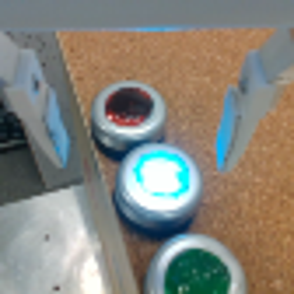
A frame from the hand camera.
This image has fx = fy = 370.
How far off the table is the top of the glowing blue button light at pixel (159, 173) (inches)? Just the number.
1.8
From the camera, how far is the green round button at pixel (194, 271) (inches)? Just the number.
9.4
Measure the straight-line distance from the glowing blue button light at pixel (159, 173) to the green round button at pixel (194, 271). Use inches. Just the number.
2.9
